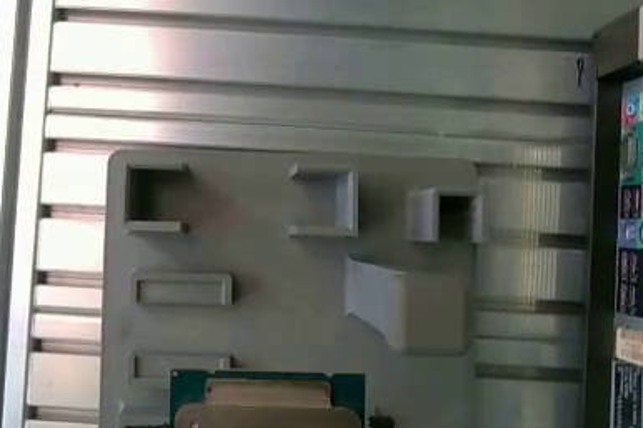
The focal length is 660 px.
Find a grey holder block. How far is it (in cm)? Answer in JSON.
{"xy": [415, 308], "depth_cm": 24.7}
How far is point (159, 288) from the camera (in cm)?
37.7
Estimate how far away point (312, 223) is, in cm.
38.9
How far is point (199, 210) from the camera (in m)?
0.390
